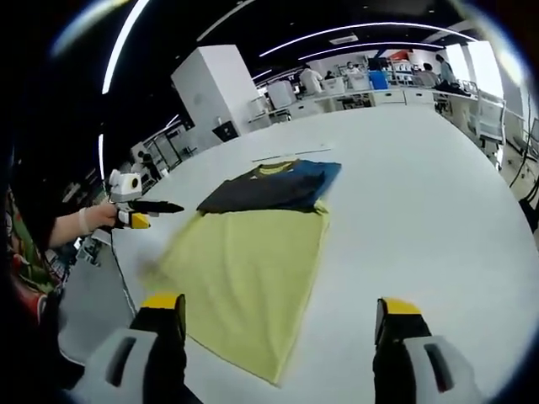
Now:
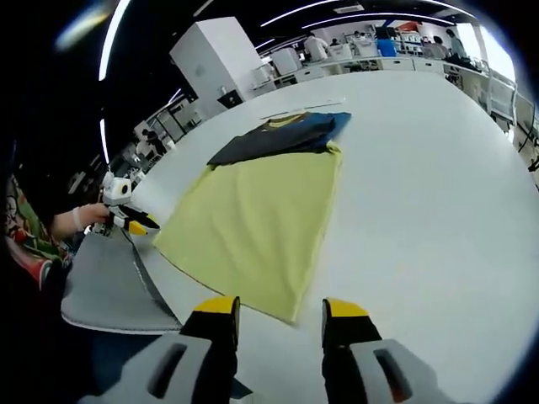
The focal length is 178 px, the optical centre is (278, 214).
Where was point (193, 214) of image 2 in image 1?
[181, 262]
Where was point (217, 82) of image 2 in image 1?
[214, 111]
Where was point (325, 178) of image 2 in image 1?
[310, 244]
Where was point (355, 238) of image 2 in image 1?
[335, 310]
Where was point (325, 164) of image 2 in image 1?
[312, 226]
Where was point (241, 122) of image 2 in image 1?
[232, 162]
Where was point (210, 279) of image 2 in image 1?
[199, 334]
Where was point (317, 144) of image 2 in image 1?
[305, 203]
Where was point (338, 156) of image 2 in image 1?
[325, 217]
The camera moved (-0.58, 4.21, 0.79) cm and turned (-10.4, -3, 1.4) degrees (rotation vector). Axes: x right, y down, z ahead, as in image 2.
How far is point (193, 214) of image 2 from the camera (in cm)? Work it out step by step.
Match in image 1: (181, 262)
Lens distortion: too large to triangulate
Depth ≈ 31.5 cm
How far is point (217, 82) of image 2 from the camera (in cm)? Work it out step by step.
Match in image 1: (214, 111)
Lens distortion: too large to triangulate
Depth ≈ 221.0 cm
